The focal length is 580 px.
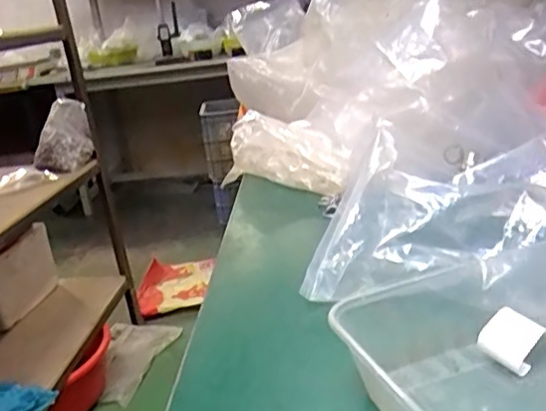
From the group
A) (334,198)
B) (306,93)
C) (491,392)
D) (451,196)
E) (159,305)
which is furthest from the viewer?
(159,305)

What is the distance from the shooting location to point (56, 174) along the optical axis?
1622 mm

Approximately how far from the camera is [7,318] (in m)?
1.583

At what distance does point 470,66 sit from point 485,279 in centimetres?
37.2

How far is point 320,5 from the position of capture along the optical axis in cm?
104.4

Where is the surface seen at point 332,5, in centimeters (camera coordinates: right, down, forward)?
(10.3, -34.7, 101.2)

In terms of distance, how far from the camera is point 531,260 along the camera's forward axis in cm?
41.3

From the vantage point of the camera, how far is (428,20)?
0.719 metres

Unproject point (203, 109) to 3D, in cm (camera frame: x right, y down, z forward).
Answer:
(-31.4, -43.6, 264.2)

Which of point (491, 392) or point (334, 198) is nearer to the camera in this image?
point (491, 392)

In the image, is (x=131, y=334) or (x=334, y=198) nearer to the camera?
(x=334, y=198)

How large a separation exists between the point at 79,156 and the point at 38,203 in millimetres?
177

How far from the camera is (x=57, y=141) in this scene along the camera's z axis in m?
1.666

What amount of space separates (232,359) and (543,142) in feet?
1.011

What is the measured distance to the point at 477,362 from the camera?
36.4 centimetres

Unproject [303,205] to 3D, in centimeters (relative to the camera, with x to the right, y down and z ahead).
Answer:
(3.8, 0.1, 73.8)

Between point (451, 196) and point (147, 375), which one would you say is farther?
point (147, 375)

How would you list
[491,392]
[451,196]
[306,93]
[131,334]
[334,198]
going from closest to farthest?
[491,392], [451,196], [334,198], [306,93], [131,334]

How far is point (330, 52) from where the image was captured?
102.5cm

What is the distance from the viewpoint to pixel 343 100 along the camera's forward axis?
865 millimetres

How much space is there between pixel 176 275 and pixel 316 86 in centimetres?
144.3

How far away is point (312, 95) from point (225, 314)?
0.593 meters

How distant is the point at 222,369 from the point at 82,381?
140.2 centimetres
